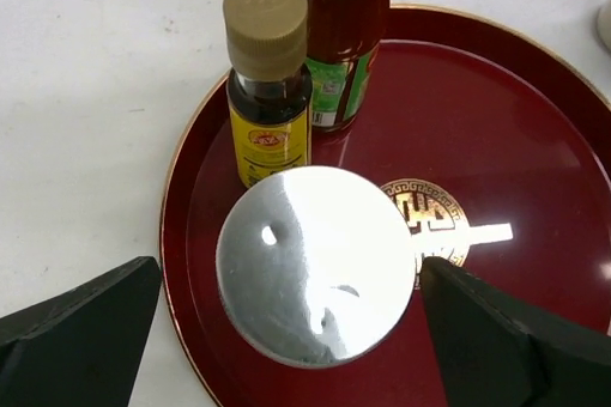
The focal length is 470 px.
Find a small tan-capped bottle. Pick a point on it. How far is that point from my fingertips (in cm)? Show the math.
Where the fingertips would meet: at (287, 268), depth ≈ 14.9 cm
Small tan-capped bottle: at (270, 86), depth ≈ 17.7 cm
Forward = object depth - fingertip depth = 17.7 - 14.9 = 2.8 cm
Right of the fingertips ≈ -0.8 cm
Down from the fingertips ≈ -6.6 cm
Straight-line distance = √(forward² + right² + down²) = √(2.8² + (-0.8)² + (-6.6)²) = 7.2 cm
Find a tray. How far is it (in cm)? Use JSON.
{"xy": [483, 134], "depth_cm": 31.4}
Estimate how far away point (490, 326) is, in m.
0.095
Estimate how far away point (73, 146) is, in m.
0.301
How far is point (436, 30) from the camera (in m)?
0.321
